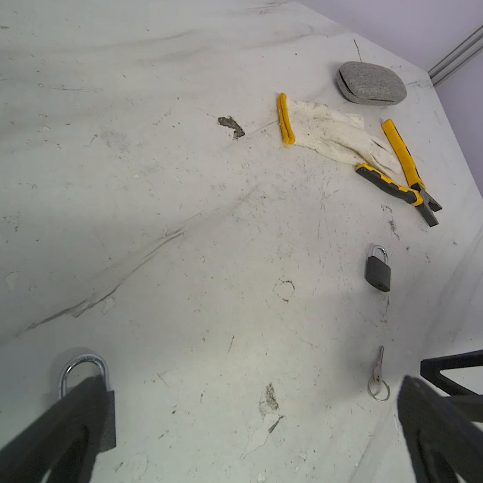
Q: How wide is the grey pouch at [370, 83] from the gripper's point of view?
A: 2.4 inches
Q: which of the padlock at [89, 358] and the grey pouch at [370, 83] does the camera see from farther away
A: the grey pouch
